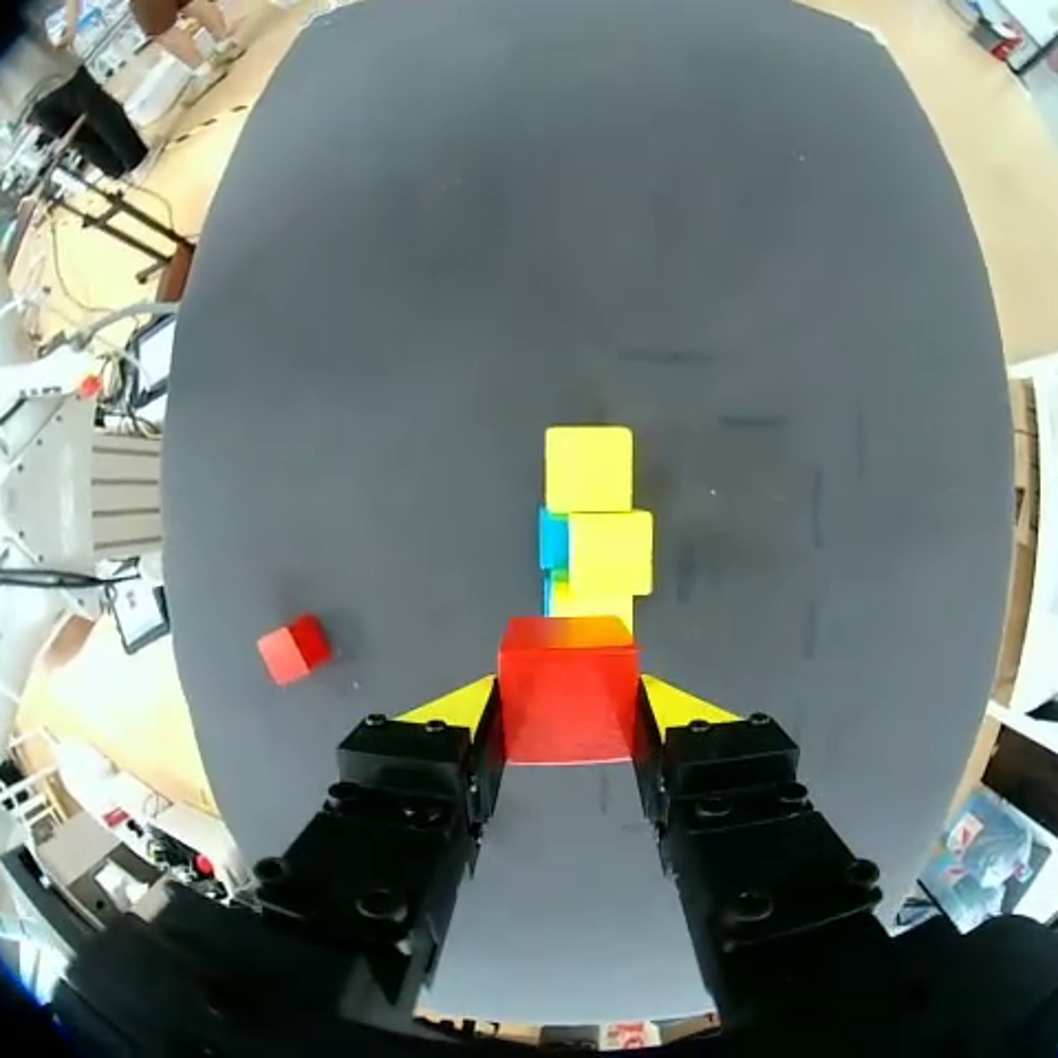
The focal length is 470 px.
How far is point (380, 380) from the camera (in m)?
0.249
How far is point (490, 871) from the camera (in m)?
0.265
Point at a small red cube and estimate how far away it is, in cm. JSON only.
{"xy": [294, 651], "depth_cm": 22.3}
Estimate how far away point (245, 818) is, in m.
0.260
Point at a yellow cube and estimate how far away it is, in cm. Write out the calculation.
Location: (587, 457)
Opposite edges: (545, 469), (631, 469)
Size in the image = 631 - 545 = 86 px
Physical size ≈ 3.0 cm
Distance = focal length * physical size / size in the image = 470 * 3.0 / 86 = 16.4 cm
